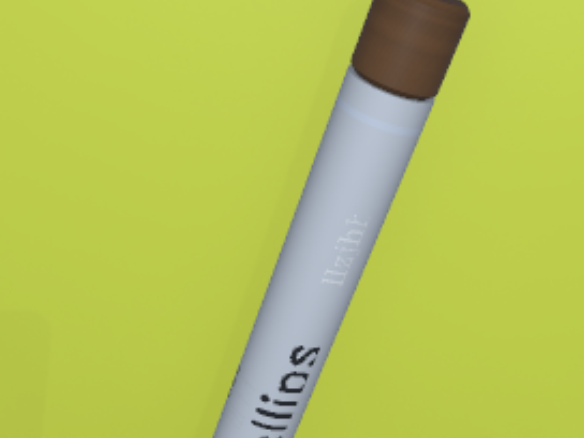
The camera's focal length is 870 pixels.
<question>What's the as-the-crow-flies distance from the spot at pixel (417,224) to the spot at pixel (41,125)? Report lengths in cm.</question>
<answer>About 6.4 cm, straight-line.</answer>
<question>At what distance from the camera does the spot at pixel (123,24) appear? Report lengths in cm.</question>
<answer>About 13.8 cm from the camera.</answer>
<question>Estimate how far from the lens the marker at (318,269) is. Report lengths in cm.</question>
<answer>13.6 cm, roughly.</answer>
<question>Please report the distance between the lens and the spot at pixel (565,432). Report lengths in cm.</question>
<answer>16.0 cm or so.</answer>
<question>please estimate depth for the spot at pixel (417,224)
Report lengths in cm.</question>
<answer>Maybe 14.7 cm.</answer>
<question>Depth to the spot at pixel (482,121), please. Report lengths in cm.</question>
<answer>About 13.8 cm from the camera.</answer>
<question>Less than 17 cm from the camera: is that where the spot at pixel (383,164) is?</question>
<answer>yes</answer>
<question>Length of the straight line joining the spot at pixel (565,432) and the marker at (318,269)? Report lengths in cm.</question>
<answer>I get 6.2 cm.</answer>
